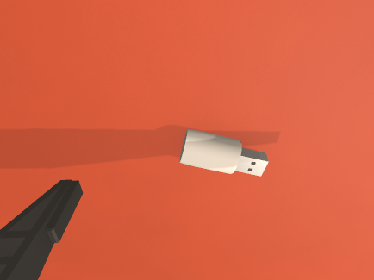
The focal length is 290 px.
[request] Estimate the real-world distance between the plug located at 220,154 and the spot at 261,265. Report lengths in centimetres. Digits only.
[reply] 9.8
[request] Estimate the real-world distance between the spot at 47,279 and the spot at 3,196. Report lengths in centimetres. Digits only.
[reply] 7.6
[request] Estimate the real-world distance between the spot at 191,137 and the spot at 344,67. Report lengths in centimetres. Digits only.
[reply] 5.9
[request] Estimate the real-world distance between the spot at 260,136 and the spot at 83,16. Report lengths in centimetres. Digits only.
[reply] 7.6
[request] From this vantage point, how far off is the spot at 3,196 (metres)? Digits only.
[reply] 0.147
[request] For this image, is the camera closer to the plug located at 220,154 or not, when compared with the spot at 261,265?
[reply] yes
